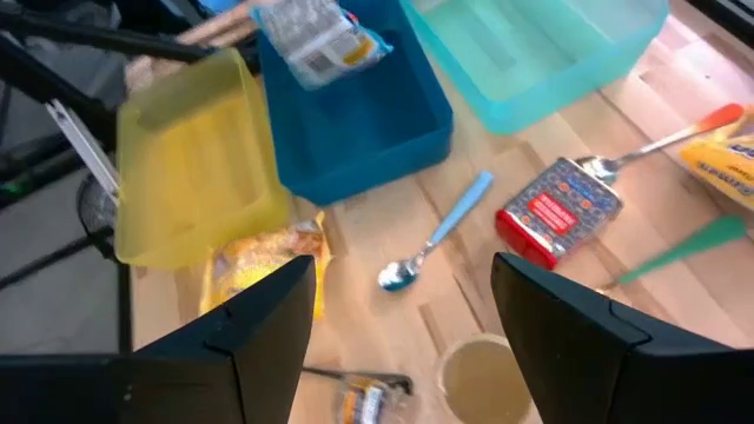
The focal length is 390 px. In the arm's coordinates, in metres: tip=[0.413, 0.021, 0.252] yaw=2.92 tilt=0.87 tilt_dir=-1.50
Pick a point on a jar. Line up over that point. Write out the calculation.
Jar: at (478, 377)
Where the gripper would land: (473, 342)
Gap right in the picture ≈ 0.000 m
Gap up in the picture ≈ -0.020 m
Picture right, in the arm's axes = (cos(yaw), sin(yaw)) = (cos(2.92), sin(2.92)) = (-0.976, 0.220)
Picture up, in the arm's axes = (-sin(yaw), cos(yaw)) = (-0.220, -0.976)
Move = gap right × picture right + gap up × picture up = 0.000 × (-0.976, 0.220) + (-0.020) × (-0.220, -0.976) = (0.004, 0.020) m
New position = tip + move = (0.413, 0.021) + (0.004, 0.020) = (0.417, 0.041) m
Length of the move = √(0.004² + 0.020²) = 0.02040 m
Lined up before the move (within 0.02 m)? 0.02040 ≥ 0.02, so no
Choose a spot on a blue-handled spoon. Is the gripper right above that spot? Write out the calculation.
Blue-handled spoon: at (436, 240)
Where the gripper would land: (473, 342)
Gap right in the picture ≈ -0.035 m
Gap up in the picture ≈ 0.110 m
Picture right, in the arm's axes = (cos(yaw), sin(yaw)) = (cos(2.92), sin(2.92)) = (-0.976, 0.220)
Picture up, in the arm's axes = (-sin(yaw), cos(yaw)) = (-0.220, -0.976)
Move = gap right × picture right + gap up × picture up = -0.035 × (-0.976, 0.220) + 0.110 × (-0.220, -0.976) = (0.010, -0.115) m
New position = tip + move = (0.413, 0.021) + (0.010, -0.115) = (0.423, -0.094) m
Length of the move = √(0.010² + (-0.115)²) = 0.115 m
Lined up (within 0.02 m)? 0.115 ≥ 0.02, so no
